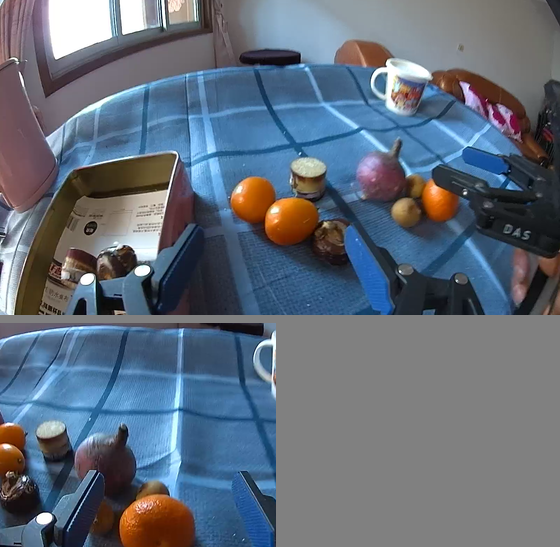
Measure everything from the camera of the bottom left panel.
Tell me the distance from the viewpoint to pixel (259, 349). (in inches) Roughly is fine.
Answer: 11 in
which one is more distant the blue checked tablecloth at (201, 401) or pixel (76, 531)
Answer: the blue checked tablecloth at (201, 401)
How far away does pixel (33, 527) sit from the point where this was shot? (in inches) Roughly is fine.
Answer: 3 in
